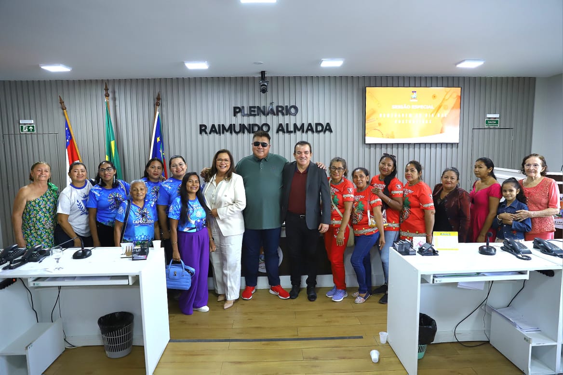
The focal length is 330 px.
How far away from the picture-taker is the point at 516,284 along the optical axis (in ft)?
8.86

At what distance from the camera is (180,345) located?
8.96 ft

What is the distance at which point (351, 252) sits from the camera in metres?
3.75

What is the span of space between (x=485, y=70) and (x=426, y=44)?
6.81 ft

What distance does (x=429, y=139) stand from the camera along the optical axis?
593cm

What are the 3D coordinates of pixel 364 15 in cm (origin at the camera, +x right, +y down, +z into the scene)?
(75, -156, 303)

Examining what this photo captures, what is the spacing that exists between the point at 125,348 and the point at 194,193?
4.53 ft

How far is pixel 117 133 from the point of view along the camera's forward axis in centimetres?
577

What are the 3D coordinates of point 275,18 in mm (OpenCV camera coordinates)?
(-51, -1559, 3066)

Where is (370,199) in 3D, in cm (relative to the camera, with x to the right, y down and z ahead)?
(90, 12, 337)

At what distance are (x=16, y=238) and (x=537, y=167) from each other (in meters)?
4.90

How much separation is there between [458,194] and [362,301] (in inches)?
56.8

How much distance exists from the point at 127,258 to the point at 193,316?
3.51 ft

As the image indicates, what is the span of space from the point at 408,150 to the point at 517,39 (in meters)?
2.48

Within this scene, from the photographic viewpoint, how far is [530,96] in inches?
235

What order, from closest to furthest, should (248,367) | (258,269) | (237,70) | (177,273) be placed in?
(248,367) → (177,273) → (258,269) → (237,70)

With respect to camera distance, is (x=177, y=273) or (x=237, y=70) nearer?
(x=177, y=273)

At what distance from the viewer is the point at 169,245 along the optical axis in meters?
3.43

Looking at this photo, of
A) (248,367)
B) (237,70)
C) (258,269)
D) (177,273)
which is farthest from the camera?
(237,70)

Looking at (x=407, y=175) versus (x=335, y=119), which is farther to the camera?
(x=335, y=119)

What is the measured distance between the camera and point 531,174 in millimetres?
3230

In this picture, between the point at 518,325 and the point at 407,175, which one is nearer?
the point at 518,325

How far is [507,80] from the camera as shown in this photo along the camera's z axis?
5930 mm
